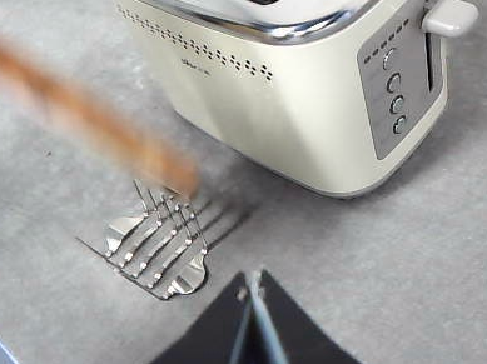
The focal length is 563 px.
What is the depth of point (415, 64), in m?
0.377
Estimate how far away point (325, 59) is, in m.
0.326
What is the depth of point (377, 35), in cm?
33.6
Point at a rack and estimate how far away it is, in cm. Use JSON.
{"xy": [161, 241], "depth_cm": 48.0}
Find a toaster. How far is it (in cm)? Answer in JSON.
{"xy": [282, 29], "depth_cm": 31.9}
